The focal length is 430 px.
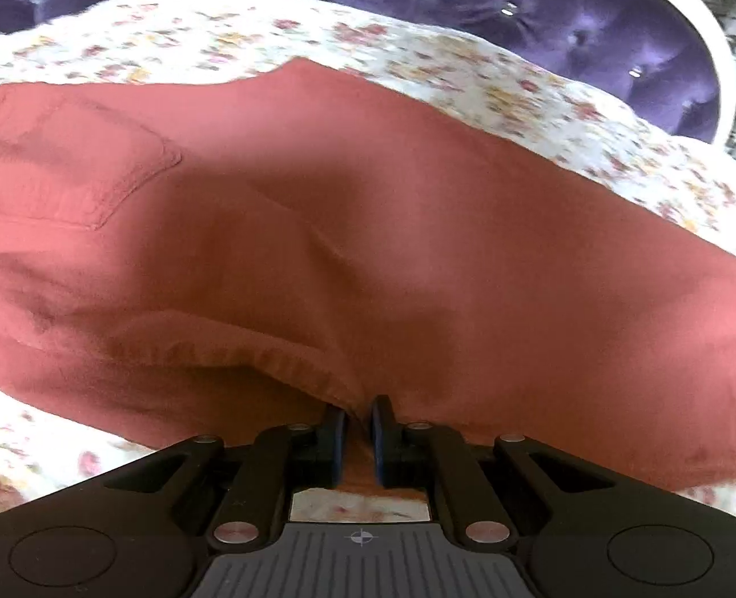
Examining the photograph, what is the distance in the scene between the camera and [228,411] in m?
0.139

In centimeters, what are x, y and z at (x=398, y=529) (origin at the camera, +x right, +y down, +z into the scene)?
(0.5, 3.7, 6.1)

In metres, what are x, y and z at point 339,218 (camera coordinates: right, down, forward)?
(-0.012, -0.034, 0.178)

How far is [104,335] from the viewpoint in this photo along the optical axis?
0.137 meters

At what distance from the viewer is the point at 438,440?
0.307ft

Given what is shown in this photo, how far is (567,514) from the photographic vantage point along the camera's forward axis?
0.197 ft

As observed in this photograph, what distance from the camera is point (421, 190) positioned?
194 millimetres

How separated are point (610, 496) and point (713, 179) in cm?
58.3

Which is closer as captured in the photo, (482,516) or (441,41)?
(482,516)

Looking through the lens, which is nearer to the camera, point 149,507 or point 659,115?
point 149,507

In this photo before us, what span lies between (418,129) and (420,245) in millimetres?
78

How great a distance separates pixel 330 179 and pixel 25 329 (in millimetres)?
151

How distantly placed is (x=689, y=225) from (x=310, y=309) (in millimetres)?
381

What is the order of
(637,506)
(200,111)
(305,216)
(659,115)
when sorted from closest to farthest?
(637,506)
(305,216)
(200,111)
(659,115)

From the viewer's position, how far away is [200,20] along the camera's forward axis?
0.334m

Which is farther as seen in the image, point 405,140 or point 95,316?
point 405,140

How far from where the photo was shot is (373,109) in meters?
0.217

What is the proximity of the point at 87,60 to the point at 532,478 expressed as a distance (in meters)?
0.434

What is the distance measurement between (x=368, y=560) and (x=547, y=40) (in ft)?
1.759

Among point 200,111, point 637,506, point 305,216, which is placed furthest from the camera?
point 200,111

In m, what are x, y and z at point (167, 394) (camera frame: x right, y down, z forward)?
(-0.072, 0.034, 0.138)

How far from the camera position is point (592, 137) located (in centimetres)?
35.4

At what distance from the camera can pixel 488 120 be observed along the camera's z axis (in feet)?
1.032
